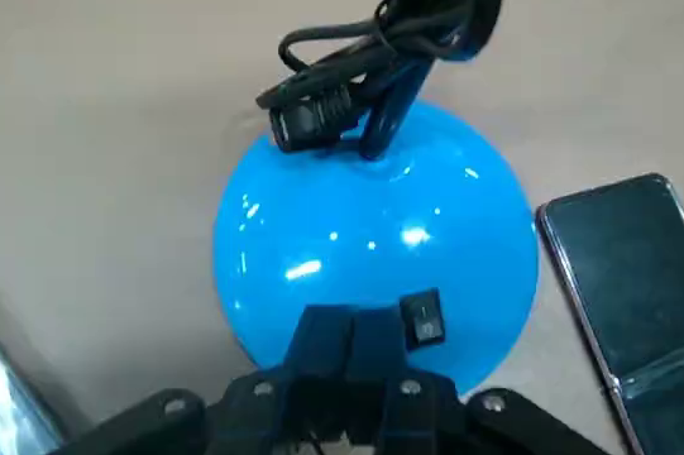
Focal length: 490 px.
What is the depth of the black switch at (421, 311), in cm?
17.2
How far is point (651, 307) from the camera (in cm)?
22.0
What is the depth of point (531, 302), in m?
0.209
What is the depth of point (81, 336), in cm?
18.3
